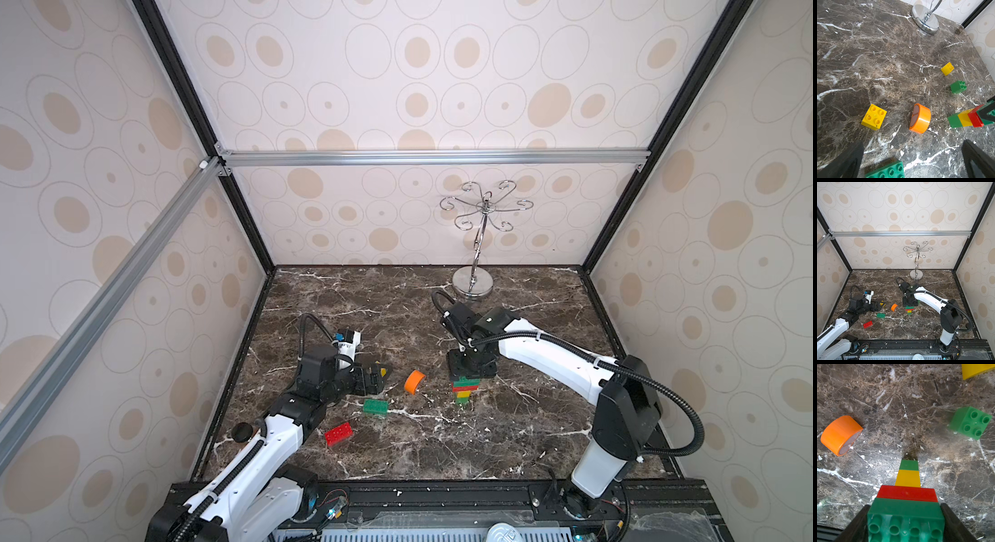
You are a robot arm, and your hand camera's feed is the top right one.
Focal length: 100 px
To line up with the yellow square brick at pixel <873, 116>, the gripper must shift left.
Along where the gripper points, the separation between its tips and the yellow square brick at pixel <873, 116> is 72 mm.
